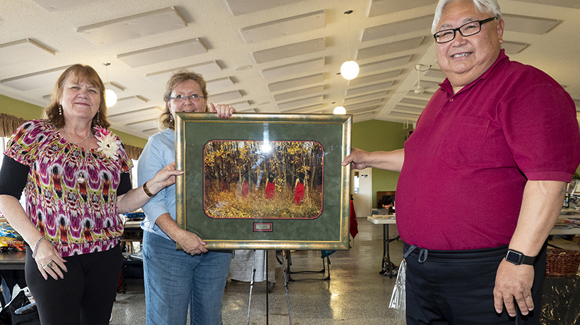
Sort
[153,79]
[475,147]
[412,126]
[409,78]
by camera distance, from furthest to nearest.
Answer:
[412,126], [409,78], [153,79], [475,147]

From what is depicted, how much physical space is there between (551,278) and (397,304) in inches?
68.6

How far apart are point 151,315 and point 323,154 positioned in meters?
1.06

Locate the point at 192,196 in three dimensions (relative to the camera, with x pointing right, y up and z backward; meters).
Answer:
(-0.43, -0.15, -1.59)

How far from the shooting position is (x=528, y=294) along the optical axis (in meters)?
1.04

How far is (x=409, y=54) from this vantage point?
8281 mm

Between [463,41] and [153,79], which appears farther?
[153,79]

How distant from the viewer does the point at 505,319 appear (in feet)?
3.67

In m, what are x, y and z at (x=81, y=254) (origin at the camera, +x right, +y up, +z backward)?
(-0.83, -0.37, -1.43)

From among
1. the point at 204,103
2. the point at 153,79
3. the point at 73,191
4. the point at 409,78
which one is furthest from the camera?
the point at 409,78

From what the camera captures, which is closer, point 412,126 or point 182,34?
point 182,34

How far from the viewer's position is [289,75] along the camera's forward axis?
7859mm

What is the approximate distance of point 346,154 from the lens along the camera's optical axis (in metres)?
1.57

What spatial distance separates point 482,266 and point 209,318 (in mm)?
1233

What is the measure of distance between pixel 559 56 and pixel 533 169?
7.71m

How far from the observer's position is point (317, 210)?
1594 mm

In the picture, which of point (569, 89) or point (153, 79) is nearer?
point (153, 79)

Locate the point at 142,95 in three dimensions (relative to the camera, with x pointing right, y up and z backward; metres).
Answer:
(-2.99, 1.37, -7.27)

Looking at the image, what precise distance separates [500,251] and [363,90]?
1031 cm

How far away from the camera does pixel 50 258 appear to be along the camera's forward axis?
4.34ft

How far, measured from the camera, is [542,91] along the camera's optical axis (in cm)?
102

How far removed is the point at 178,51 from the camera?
17.7 feet

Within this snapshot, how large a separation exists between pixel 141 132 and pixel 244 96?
4478 mm
